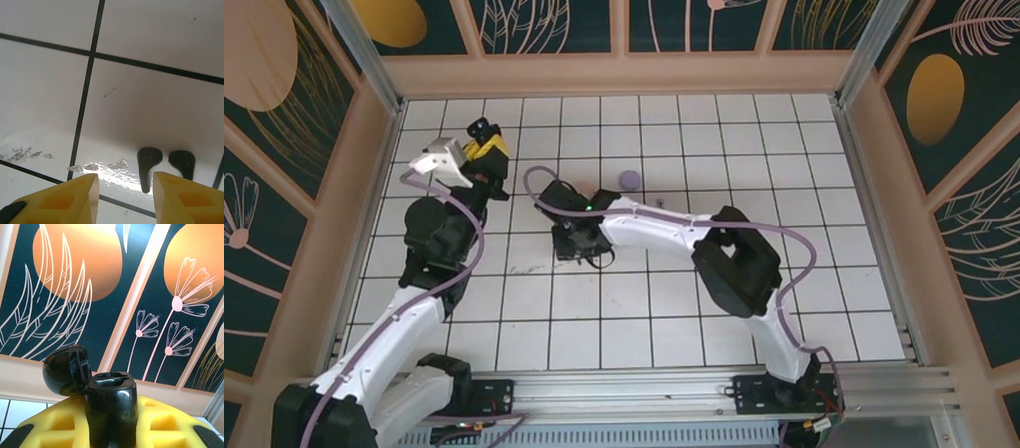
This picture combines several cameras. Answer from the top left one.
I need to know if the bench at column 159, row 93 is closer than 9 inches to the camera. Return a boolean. True
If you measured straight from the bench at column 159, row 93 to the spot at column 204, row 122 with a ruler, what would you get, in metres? Around 0.033 metres
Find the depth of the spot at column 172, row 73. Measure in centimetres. Around 11.3 centimetres
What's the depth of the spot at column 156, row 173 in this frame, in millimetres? Around 85 millimetres
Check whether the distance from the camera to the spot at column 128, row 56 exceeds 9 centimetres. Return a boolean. True
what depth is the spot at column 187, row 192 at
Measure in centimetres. Around 6.8 centimetres
